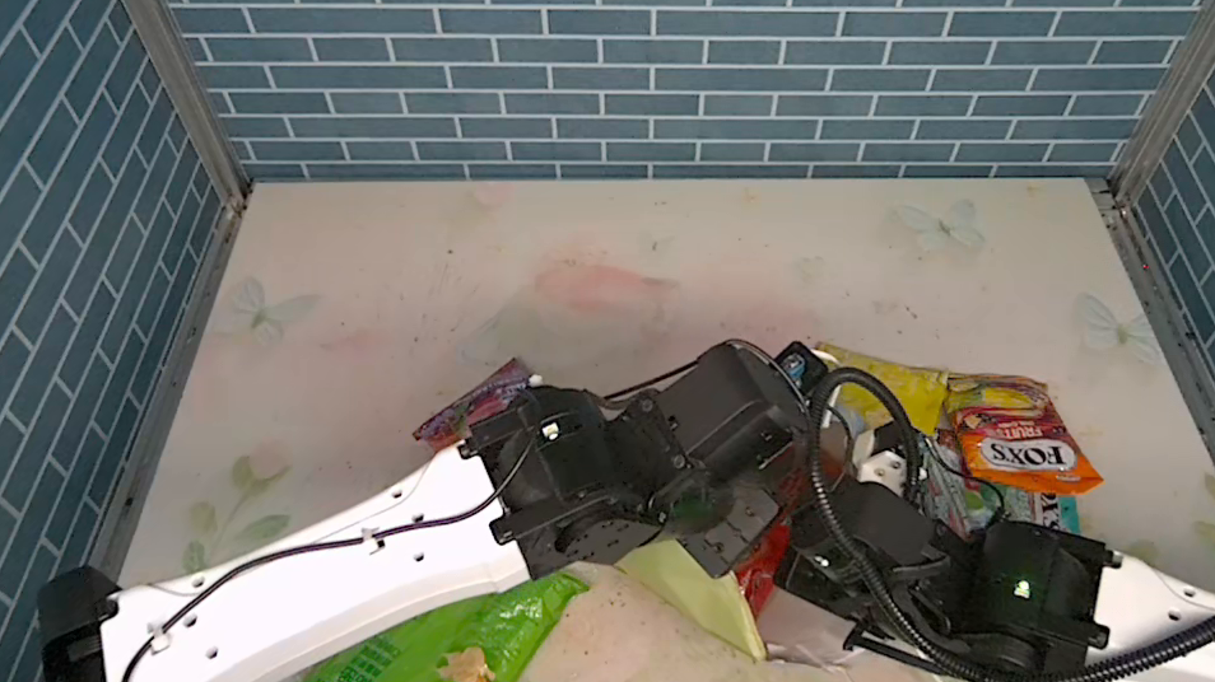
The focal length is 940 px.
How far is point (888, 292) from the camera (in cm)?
113.5
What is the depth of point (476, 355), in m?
1.06
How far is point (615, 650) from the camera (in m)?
0.85
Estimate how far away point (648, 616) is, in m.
0.88
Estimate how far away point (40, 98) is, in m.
0.88
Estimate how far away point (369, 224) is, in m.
1.20
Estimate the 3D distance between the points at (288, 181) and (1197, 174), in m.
1.16
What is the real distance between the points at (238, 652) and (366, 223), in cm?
85.0
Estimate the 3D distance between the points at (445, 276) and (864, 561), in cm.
72.9
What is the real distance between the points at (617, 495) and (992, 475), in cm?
60.4
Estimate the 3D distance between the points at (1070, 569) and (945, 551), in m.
0.07
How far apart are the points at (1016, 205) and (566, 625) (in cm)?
77.6
